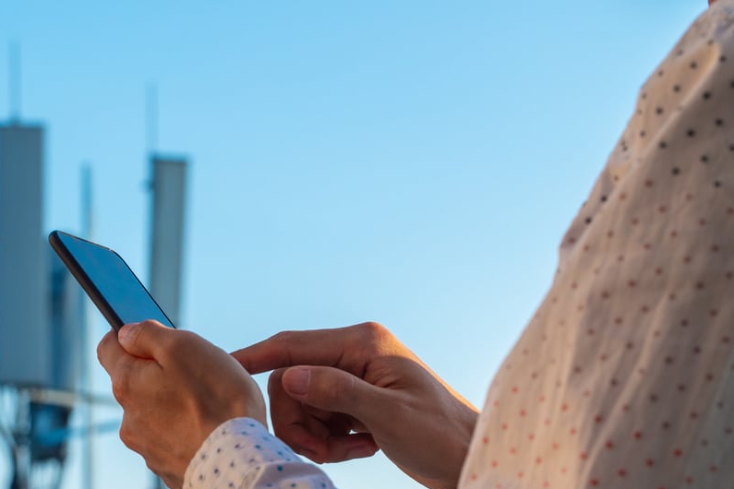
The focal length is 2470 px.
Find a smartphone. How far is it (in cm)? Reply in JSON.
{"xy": [108, 281], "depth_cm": 159.6}
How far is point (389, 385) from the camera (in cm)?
168.9
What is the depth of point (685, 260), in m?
1.250
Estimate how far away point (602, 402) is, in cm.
124.3
